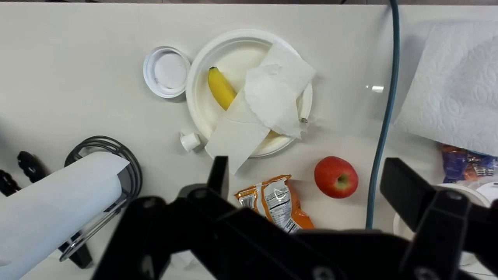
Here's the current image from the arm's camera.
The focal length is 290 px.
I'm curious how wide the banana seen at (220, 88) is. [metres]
0.036 m
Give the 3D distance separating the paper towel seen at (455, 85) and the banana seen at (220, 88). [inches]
14.0 in
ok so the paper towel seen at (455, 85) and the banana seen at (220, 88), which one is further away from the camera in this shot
the banana
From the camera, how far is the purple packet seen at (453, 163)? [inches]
18.9 in
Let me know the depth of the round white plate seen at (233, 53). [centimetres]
50.6 cm
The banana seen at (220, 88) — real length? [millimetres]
68 mm
